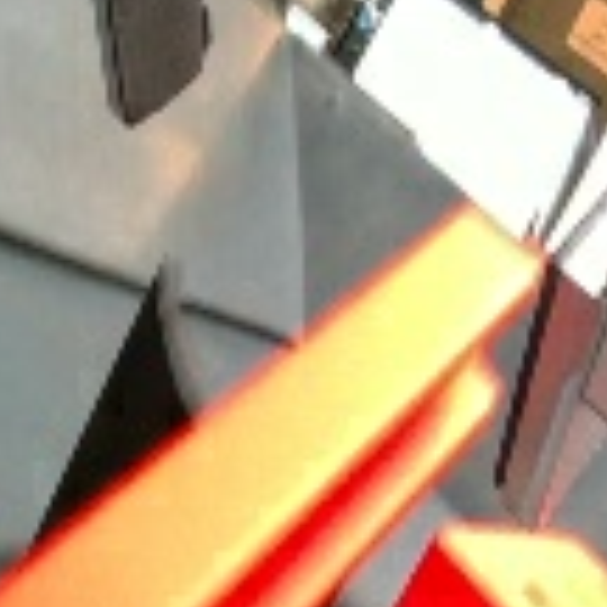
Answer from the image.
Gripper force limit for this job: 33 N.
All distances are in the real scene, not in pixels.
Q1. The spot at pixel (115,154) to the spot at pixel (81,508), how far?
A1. Approximately 11.3 in.

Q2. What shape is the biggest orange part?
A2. A long, straight bar

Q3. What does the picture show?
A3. A blurry, tilted close-up shows bright orange and red bar-like parts in front of grey panels, with white and brown items in the background.

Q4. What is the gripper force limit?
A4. 33 N

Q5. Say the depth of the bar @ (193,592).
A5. Approximately 5.3 in.

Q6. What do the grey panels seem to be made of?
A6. They look like smooth metal or painted sheet material.

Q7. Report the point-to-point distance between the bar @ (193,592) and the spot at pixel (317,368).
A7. Approximately 1.9 in.

